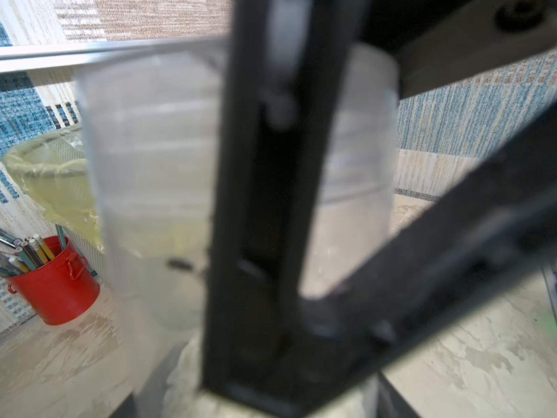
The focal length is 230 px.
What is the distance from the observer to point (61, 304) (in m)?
0.38

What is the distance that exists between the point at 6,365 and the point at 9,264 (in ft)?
0.48

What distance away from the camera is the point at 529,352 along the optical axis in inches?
12.89

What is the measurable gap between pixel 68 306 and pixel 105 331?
0.08 metres

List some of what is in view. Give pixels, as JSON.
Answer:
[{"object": "jar", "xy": [154, 163]}]

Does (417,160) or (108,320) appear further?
(417,160)

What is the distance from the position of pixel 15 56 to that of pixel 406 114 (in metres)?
0.76

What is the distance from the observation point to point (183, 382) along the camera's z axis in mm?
78

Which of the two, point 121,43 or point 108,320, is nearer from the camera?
point 108,320

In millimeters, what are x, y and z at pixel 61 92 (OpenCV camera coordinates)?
(-391, -196, 397)

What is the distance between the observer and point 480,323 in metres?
0.36

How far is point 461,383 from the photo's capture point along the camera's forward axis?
0.999 feet

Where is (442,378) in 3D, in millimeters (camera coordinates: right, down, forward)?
(204, 198, 308)

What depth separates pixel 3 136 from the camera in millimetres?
356

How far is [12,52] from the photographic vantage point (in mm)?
326

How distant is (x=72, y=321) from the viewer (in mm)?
393

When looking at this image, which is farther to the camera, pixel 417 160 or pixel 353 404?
pixel 417 160

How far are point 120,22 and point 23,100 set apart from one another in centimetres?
22.2
